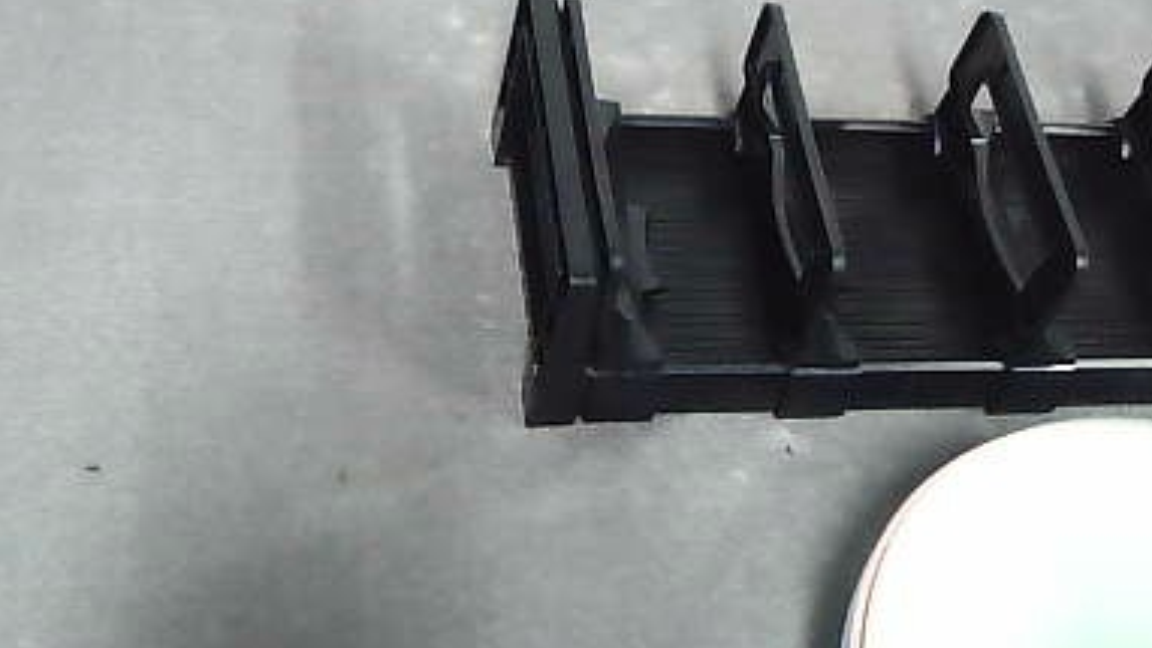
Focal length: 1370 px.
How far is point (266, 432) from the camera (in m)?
0.418
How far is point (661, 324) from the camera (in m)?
0.451
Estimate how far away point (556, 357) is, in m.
0.401
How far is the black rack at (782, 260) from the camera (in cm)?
44.7
